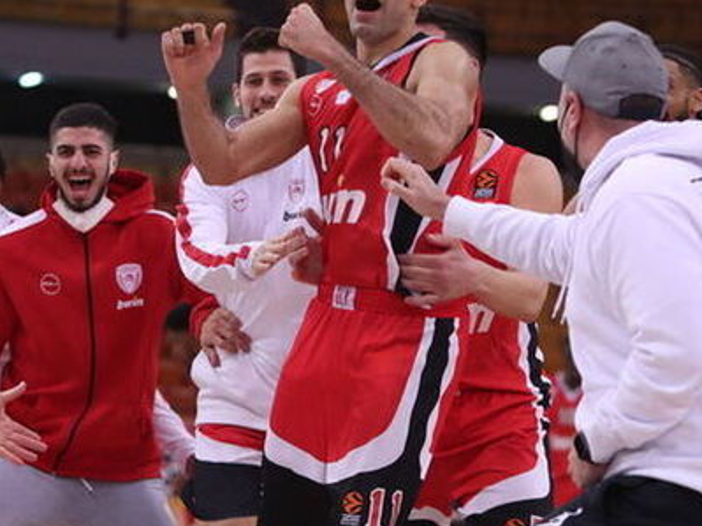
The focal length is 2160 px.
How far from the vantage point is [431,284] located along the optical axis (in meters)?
6.16

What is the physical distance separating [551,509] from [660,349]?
2.35m

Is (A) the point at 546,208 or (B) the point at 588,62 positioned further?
(A) the point at 546,208

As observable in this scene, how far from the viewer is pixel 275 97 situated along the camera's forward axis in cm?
845

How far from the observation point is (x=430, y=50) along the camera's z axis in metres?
6.61

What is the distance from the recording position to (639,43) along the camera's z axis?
5531 millimetres

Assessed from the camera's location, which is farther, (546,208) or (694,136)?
(546,208)

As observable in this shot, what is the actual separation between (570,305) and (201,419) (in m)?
2.90

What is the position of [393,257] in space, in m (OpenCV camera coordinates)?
(0.13, -0.02, 6.55)

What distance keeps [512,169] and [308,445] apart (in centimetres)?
112

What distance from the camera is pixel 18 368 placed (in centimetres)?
814

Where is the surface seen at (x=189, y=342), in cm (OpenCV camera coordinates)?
(-171, 84, 2288)

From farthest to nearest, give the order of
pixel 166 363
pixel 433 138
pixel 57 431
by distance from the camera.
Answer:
pixel 166 363 → pixel 57 431 → pixel 433 138

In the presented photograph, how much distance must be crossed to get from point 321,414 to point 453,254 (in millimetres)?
781

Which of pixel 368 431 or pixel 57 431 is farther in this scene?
pixel 57 431

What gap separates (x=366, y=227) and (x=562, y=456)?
8695 millimetres

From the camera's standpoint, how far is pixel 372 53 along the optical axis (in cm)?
678

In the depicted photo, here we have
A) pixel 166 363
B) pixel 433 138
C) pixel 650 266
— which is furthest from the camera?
pixel 166 363

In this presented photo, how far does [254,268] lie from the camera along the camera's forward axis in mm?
6926

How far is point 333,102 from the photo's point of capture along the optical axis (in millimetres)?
6694

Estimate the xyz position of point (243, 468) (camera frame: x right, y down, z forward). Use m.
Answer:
(-0.39, 0.74, 7.80)

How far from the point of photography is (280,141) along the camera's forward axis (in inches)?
265

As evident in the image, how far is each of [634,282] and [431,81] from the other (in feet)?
5.11
